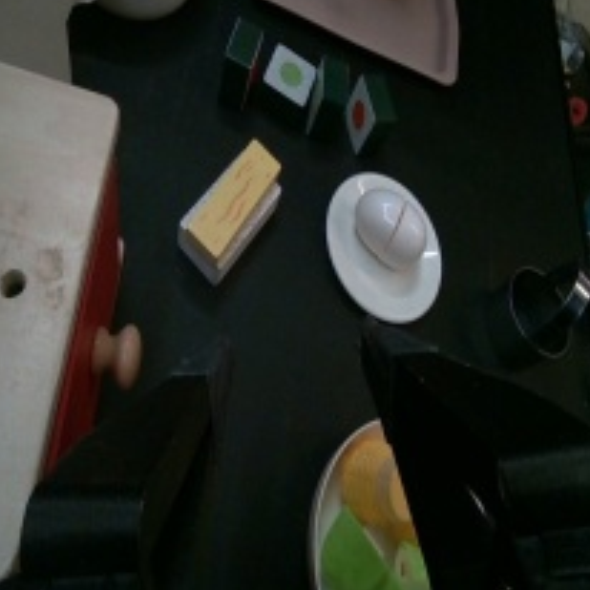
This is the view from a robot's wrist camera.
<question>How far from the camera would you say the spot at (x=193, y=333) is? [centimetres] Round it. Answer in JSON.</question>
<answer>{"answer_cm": 31}</answer>
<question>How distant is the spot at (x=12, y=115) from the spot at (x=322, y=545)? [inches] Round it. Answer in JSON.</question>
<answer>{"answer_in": 9}</answer>
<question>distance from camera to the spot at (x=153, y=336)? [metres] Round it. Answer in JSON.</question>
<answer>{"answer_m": 0.30}</answer>
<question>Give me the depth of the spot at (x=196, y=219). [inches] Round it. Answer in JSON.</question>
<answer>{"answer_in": 12}</answer>
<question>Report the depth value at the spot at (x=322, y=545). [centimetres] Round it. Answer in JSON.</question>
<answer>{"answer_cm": 27}</answer>
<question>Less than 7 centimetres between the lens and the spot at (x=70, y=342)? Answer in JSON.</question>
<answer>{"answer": false}</answer>
